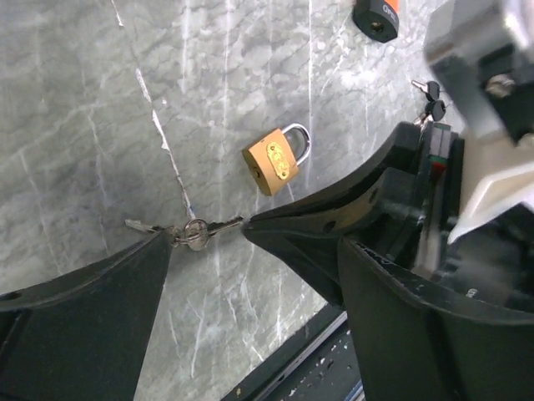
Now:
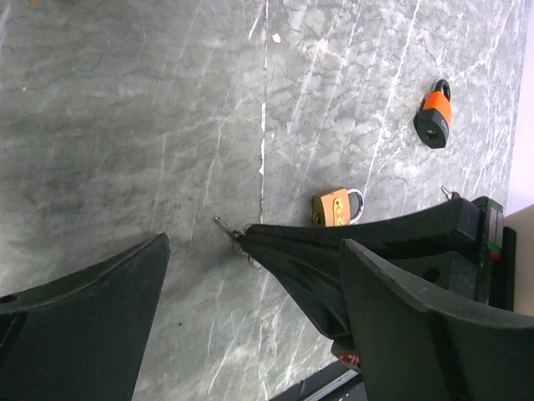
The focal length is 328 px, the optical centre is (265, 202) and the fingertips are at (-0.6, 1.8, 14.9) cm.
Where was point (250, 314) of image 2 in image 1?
[211, 292]
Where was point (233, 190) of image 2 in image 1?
[137, 179]
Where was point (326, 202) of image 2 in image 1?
[258, 153]
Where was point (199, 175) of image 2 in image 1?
[86, 178]
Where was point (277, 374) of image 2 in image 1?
[266, 335]
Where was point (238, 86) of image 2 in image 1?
[93, 62]
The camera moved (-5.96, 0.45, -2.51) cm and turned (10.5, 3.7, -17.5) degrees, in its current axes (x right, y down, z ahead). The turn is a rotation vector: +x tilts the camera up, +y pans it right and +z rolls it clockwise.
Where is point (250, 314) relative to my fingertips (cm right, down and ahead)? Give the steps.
Same point in image 1: (211, 292)
Lens distortion: small
Corrected for the turn = (211, 292) rotated by (-10.5, -3.7, 17.5) degrees = (149, 336)
Shift in x = 149 - 250 = -101 px
Pixels from centre = 149 - 265 = -116 px
Depth = (focal length * move right - pixels from centre * move ahead) / shift = (328 * (-5.96) - (-116) * (-2.51)) / (-101) = (-1954.88 - 291.16) / (-101) = -2246.04 / (-101) = 22.2 cm
Right of the camera = (x - centre x) * depth / focal length = (250 - 265) * 22.2 / 328 = -1.0 cm
Down from the camera = (y - centre y) * depth / focal length = (314 - 202) * 22.2 / 328 = 7.6 cm
From the fingertips = (right, down, depth) - fingertips = (-1.0, 7.6, 22.2) - (-0.6, 1.8, 14.9) = (-0.4, 5.8, 7.3) cm
Between the fingers? no
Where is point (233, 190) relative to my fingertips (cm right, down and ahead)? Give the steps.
Same point in image 1: (137, 179)
Lens distortion: small
Corrected for the turn = (137, 179) rotated by (-10.5, -3.7, 17.5) degrees = (117, 197)
Shift in x = 117 - 233 = -116 px
Pixels from centre = 117 - 265 = -148 px
Depth = (focal length * move right - pixels from centre * move ahead) / shift = (328 * (-5.96) - (-148) * (-2.51)) / (-116) = (-1954.88 - 371.48) / (-116) = -2326.36 / (-116) = 20.1 cm
Right of the camera = (x - centre x) * depth / focal length = (233 - 265) * 20.1 / 328 = -2.0 cm
Down from the camera = (y - centre y) * depth / focal length = (190 - 202) * 20.1 / 328 = -0.7 cm
From the fingertips = (right, down, depth) - fingertips = (-2.0, -0.7, 20.1) - (-0.6, 1.8, 14.9) = (-1.4, -2.5, 5.2) cm
Between the fingers? no
